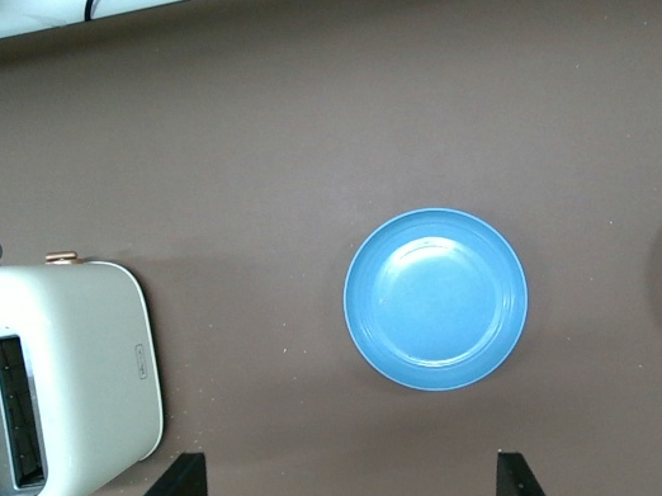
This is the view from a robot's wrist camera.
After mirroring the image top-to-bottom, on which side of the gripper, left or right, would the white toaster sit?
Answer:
left
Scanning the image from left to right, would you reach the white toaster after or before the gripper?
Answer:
before
